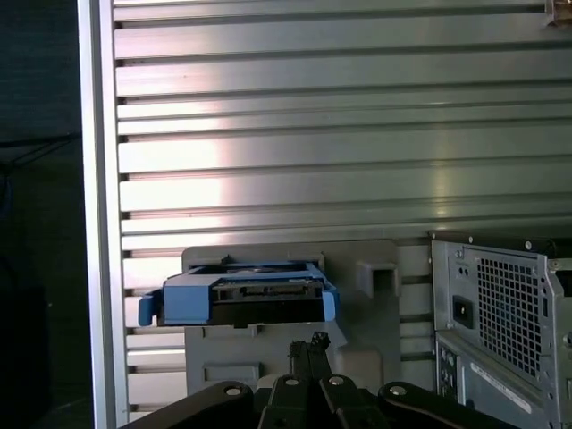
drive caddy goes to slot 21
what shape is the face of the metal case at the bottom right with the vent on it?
it's roughly rectangular.
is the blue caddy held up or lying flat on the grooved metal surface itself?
held up by a grey stand
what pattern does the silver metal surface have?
long parallel grooves
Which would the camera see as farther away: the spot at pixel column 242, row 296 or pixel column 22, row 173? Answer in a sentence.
Between the spot at pixel column 242, row 296 and pixel column 22, row 173, the greater distance from the camera belongs to pixel column 22, row 173.
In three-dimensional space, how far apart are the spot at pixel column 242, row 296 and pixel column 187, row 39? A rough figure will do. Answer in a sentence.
In the real scene, the spot at pixel column 242, row 296 and pixel column 187, row 39 are separated by 0.29 m, point to point.
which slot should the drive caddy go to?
slot 21
